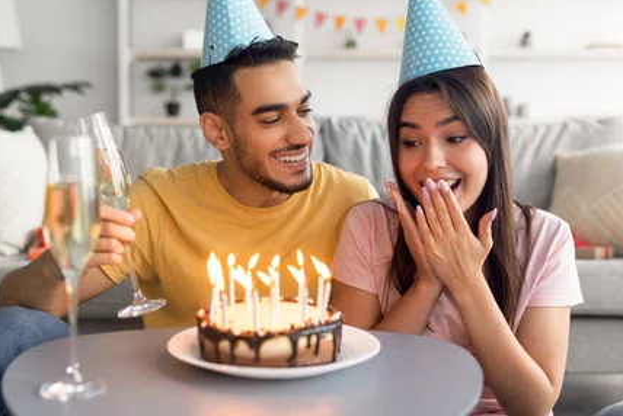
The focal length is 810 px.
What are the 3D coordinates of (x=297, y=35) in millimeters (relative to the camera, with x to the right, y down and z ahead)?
(-88, -1094, 5154)

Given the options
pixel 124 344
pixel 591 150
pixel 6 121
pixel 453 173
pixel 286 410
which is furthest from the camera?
pixel 6 121

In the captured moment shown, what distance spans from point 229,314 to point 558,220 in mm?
630

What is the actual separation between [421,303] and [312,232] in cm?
37

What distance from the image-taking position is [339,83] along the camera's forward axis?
18.1 ft

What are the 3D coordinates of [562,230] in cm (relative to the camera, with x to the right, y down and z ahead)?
(41, 4, 133)

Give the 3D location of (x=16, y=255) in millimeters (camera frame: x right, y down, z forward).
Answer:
(-981, 157, 2671)

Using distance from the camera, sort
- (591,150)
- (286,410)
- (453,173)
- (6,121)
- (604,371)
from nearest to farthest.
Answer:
(286,410) → (453,173) → (604,371) → (591,150) → (6,121)

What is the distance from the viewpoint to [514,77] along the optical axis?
5.44 meters

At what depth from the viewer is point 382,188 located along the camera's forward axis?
2.87 m

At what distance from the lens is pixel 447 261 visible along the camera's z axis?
1.20m

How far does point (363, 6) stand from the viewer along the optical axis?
5.44 m

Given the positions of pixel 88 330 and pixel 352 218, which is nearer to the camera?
pixel 352 218

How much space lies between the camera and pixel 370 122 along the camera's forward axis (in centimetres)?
312

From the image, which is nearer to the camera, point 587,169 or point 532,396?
point 532,396

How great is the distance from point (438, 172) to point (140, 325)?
4.87ft

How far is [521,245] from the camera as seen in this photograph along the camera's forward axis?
134cm

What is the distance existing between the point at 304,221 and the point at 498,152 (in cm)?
41

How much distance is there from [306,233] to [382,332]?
1.55 ft

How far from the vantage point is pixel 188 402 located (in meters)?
0.82

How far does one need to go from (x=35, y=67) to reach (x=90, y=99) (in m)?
0.45

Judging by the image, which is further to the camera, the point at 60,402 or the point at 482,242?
the point at 482,242

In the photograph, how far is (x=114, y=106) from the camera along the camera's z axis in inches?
220
